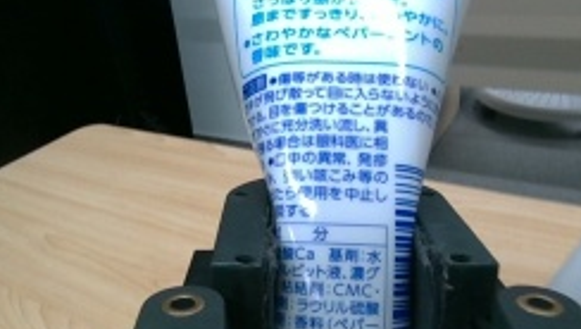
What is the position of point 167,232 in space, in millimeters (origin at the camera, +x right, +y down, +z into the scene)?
(-92, 52, 388)

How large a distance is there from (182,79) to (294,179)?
150.6 centimetres

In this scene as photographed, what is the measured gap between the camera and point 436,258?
0.078 meters

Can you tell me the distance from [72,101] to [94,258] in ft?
3.650

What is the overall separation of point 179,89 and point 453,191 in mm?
1257

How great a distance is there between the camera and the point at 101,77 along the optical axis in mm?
1441

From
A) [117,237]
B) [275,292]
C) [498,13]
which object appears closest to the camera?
[275,292]

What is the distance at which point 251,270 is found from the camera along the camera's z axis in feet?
0.242

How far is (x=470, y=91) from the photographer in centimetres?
188.6

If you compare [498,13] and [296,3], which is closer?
[296,3]

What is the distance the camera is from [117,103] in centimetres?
146.4

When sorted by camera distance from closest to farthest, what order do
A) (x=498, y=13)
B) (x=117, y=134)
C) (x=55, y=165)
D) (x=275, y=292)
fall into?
(x=275, y=292) → (x=55, y=165) → (x=117, y=134) → (x=498, y=13)

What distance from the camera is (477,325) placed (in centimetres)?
7.5

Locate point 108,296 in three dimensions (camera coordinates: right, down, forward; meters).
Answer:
(-0.118, 0.086, 0.330)

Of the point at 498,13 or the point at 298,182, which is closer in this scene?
the point at 298,182

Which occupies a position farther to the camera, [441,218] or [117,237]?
[117,237]

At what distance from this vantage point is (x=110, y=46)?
136.8 cm

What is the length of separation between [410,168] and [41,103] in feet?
4.489

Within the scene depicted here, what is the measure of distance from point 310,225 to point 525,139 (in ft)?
5.462

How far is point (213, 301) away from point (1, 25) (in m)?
1.313

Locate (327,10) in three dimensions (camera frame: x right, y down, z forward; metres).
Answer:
(0.006, -0.026, 0.089)

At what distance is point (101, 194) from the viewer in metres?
0.453

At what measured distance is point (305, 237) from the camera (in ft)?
0.281
